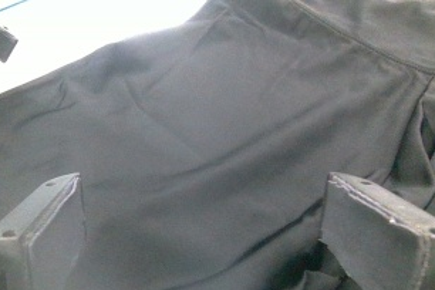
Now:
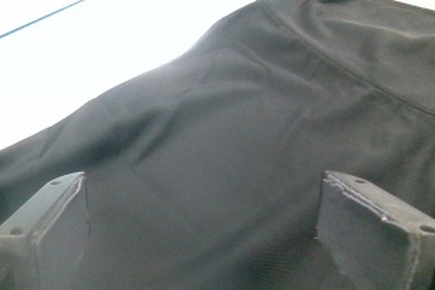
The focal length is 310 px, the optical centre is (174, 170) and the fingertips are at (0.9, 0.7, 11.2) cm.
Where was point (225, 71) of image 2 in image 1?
[223, 31]
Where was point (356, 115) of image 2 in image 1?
[339, 66]
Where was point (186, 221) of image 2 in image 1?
[185, 144]
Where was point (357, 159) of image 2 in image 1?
[336, 100]
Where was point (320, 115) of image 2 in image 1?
[307, 66]
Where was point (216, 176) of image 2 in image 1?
[212, 112]
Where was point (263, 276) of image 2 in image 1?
[250, 184]
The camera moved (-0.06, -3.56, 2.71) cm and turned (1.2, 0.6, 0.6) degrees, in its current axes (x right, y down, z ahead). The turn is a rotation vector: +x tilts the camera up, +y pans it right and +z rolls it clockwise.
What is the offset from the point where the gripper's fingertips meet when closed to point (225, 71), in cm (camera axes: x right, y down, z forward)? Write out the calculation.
Match in image 1: (223, 31)
Lens distortion: small
Without the rotation = (223, 31) rotated by (-1.2, -0.6, -0.6) degrees = (218, 38)
Shift in y = 38 - 71 = -33 px
Pixels from centre = 38 - 170 = -132 px
Depth = (focal length * move down - pixels from centre * move ahead) / shift = (310 * (-3.56) - (-132) * 2.71) / (-33) = (-1103.6 - (-357.72)) / (-33) = -745.88 / (-33) = 22.6 cm
Right of the camera = (x - centre x) * depth / focal length = (225 - 174) * 22.6 / 310 = 3.7 cm
Down from the camera = (y - centre y) * depth / focal length = (71 - 170) * 22.6 / 310 = -7.2 cm
Offset = (right, down, depth) - fingertips = (3.7, -7.2, 22.6) - (0.9, 0.7, 11.2) = (2.8, -7.9, 11.4) cm
Between the fingers? no
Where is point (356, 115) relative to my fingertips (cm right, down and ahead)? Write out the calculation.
Match in image 1: (339, 66)
Lens distortion: small
Without the rotation = (339, 66) rotated by (-1.2, -0.6, -0.6) degrees = (333, 72)
Shift in y = 72 - 115 = -43 px
Pixels from centre = 72 - 170 = -98 px
Depth = (focal length * move down - pixels from centre * move ahead) / shift = (310 * (-3.56) - (-98) * 2.71) / (-43) = (-1103.6 - (-265.58)) / (-43) = -838.02 / (-43) = 19.5 cm
Right of the camera = (x - centre x) * depth / focal length = (356 - 174) * 19.5 / 310 = 11.4 cm
Down from the camera = (y - centre y) * depth / focal length = (115 - 170) * 19.5 / 310 = -3.5 cm
Offset = (right, down, depth) - fingertips = (11.4, -3.5, 19.5) - (0.9, 0.7, 11.2) = (10.5, -4.2, 8.3) cm
Between the fingers? no
